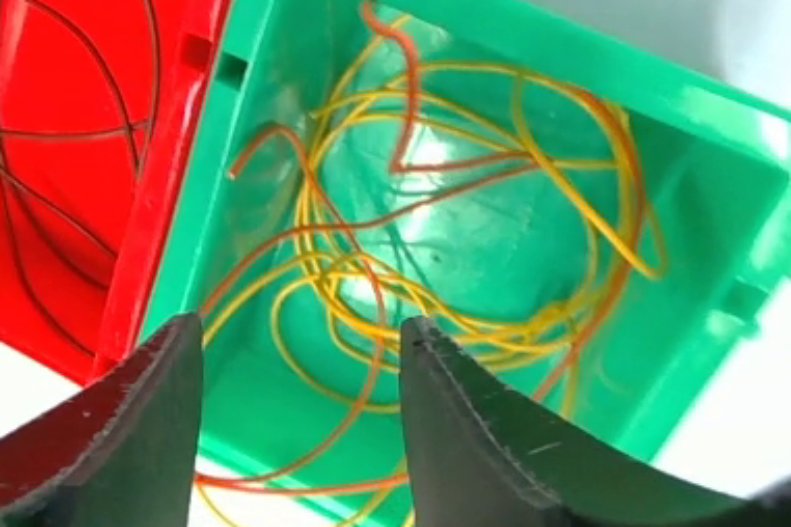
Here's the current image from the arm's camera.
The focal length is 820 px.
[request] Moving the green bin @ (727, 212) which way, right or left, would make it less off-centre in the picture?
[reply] Left.
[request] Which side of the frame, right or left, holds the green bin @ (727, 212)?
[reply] Right.
